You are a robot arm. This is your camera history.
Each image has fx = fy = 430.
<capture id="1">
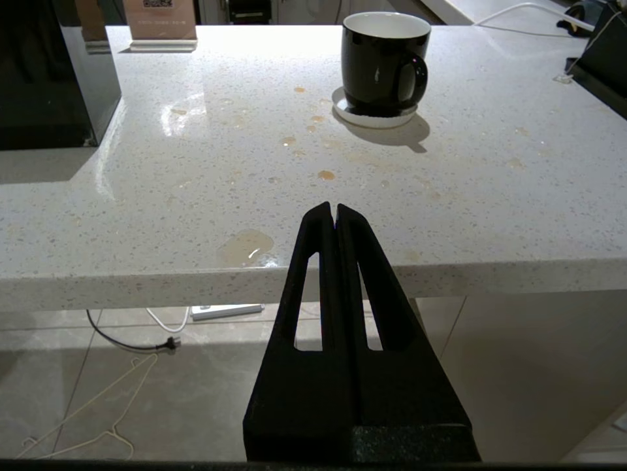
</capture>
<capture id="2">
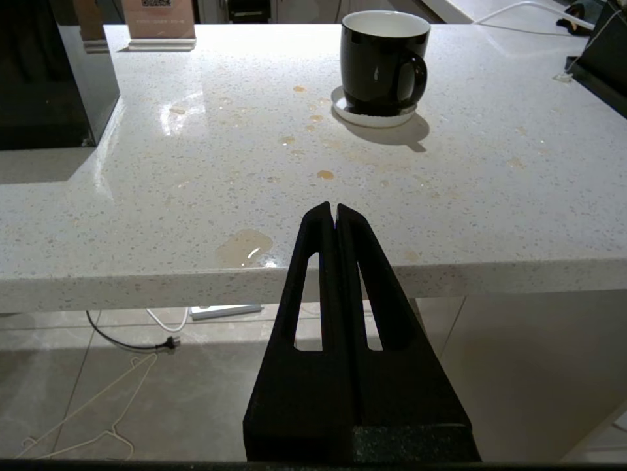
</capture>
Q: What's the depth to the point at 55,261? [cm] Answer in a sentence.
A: The distance between the lens and the point at 55,261 is 31.1 cm.
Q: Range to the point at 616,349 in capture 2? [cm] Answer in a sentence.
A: The z-distance from the camera to the point at 616,349 in capture 2 is 55.5 cm.
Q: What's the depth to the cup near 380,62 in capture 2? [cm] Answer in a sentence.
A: The depth at the cup near 380,62 in capture 2 is 44.1 cm.
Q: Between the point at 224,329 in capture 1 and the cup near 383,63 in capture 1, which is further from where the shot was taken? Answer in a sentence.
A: Of the pair the cup near 383,63 in capture 1 and the point at 224,329 in capture 1, the one farther out is the point at 224,329 in capture 1.
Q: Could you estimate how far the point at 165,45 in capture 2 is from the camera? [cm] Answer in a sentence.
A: The distance between the camera and the point at 165,45 in capture 2 comes out to 65.9 cm.
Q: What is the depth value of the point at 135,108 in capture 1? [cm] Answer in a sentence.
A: The photo places the point at 135,108 in capture 1 at a depth of 50.2 cm.
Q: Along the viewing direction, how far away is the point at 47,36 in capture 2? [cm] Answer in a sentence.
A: Seen from the camera, the point at 47,36 in capture 2 lies at a depth of 35.3 cm.
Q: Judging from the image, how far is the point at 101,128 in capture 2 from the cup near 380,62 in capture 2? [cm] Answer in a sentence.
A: The segment joining the point at 101,128 in capture 2 and the cup near 380,62 in capture 2 has a length of 30.0 cm.
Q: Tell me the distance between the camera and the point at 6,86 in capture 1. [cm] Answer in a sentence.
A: From where the picture was taken, the point at 6,86 in capture 1 is about 37.8 cm away.
